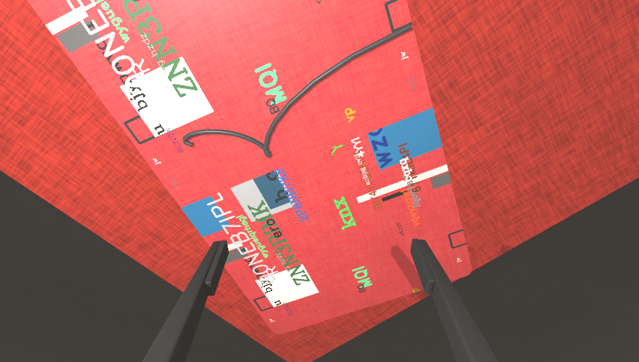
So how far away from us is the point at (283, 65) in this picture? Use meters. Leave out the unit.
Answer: 0.303
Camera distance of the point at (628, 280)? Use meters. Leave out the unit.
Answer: 1.549
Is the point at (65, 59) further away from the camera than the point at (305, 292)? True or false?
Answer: False.
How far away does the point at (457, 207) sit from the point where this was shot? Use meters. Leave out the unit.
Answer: 0.386
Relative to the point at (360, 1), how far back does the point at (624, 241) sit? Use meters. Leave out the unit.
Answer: 1.152
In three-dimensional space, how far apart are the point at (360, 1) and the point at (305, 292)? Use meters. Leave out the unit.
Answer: 0.355
